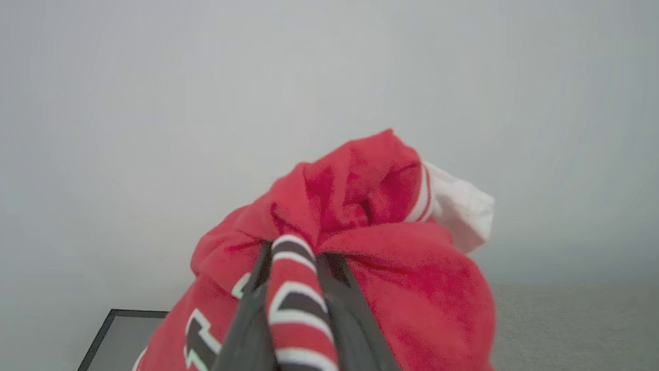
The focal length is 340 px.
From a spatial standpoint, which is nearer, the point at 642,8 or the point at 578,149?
the point at 642,8

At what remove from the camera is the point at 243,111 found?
44.2cm

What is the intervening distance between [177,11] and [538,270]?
654 millimetres

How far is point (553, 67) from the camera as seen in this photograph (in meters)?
0.390

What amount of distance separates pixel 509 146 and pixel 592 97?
10.1cm

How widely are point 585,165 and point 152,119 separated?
0.589 metres

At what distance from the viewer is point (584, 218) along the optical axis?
20.19 inches

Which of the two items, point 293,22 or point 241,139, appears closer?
point 293,22

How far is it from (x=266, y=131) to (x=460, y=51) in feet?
0.837

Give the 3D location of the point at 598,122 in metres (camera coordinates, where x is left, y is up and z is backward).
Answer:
(-0.325, 0.077, -0.425)

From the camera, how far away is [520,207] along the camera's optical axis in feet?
1.669

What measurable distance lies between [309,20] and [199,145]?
236 millimetres

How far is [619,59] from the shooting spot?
15.00 inches

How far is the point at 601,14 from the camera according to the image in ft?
1.166

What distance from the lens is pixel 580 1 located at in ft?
1.147

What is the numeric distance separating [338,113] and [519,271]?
415mm

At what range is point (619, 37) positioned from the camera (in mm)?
367

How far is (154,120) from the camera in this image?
45.4cm

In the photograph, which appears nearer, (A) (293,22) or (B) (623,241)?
(A) (293,22)

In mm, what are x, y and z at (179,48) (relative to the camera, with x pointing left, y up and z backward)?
(181, 165, -390)

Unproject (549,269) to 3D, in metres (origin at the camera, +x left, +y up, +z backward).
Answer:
(-0.362, -0.139, -0.579)
